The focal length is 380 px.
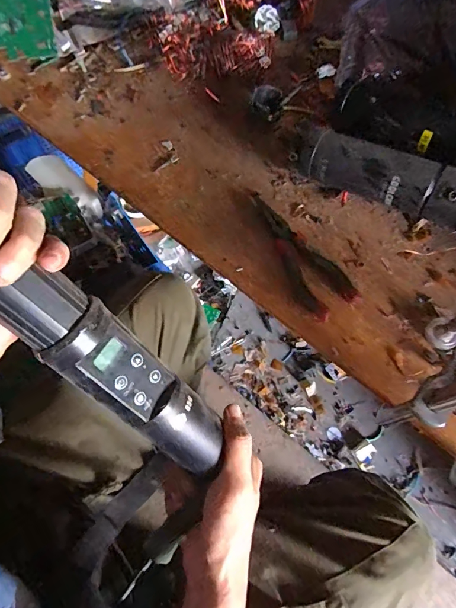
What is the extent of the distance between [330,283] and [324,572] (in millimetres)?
313

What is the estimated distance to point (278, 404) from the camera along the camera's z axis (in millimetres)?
1040

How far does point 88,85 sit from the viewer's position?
52.1 centimetres

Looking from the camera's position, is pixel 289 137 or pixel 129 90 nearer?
pixel 289 137

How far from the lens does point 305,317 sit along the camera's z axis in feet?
1.201

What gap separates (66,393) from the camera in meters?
0.470

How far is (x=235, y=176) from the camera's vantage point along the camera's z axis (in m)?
0.440

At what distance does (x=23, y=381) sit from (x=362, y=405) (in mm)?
860

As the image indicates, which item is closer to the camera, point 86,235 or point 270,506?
point 270,506

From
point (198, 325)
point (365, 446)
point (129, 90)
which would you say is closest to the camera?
point (129, 90)

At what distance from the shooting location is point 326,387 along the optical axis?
1053mm

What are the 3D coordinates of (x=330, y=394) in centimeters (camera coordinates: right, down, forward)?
(28.3, 25.0, 104.9)

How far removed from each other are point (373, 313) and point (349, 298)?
2.7cm

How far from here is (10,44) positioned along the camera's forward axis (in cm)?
52.3

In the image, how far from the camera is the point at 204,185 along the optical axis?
0.438 m

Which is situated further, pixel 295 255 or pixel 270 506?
pixel 270 506

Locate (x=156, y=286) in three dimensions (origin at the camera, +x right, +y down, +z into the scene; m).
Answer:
(-0.109, -0.027, 0.577)

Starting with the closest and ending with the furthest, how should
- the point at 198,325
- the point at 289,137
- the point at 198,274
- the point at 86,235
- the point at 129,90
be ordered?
the point at 289,137 < the point at 129,90 < the point at 198,325 < the point at 86,235 < the point at 198,274

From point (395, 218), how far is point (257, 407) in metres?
0.722

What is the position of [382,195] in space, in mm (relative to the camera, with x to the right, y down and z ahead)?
(152, -107, 374)

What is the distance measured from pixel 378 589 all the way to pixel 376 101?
523 millimetres

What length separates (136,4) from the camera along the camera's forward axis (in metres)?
0.504

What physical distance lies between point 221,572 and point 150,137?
1.509ft
